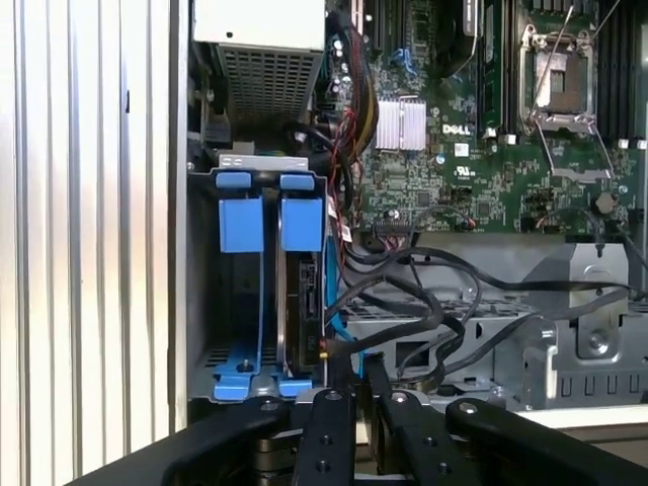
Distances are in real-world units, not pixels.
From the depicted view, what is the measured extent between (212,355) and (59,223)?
0.184 metres

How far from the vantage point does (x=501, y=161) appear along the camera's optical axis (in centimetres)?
36.6

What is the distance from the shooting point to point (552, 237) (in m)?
0.385

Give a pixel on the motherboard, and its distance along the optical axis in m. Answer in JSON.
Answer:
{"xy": [456, 152], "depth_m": 0.357}

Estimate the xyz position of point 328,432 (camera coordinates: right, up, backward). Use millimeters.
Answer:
(1, -42, -91)

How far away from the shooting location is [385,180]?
0.348 m

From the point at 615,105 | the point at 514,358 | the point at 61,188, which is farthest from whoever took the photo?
the point at 615,105

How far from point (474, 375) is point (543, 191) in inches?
7.72

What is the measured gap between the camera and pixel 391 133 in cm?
34.3

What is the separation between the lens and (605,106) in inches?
14.81

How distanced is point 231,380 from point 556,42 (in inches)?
15.91

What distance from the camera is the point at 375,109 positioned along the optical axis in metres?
0.278

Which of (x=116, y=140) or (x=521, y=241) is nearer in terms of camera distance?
(x=116, y=140)

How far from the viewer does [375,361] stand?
0.152 m

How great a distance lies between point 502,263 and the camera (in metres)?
0.381

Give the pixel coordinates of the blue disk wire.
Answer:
(331,294)

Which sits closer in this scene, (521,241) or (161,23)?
(161,23)

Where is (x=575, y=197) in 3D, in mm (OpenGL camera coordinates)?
(241, 48, -380)

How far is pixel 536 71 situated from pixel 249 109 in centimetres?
27.2
